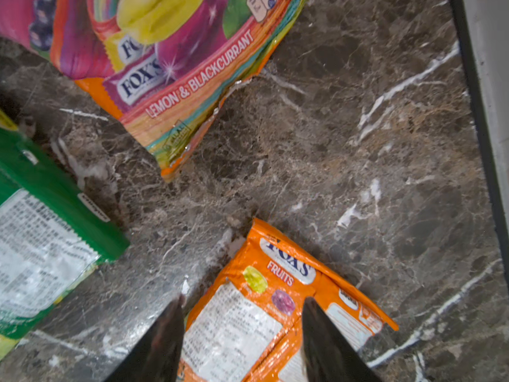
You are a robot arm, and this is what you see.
Q1. Taking max over x of the image's centre point and the green packet located at <25, 235>, which would be picked, the centre or the object?
Options: the centre | the object
A1. the centre

Q2. Which side edge, right or left, would the green packet located at <25, 235> leave the frame through if it took the longest horizontal path out?
Options: right | left
A2. right

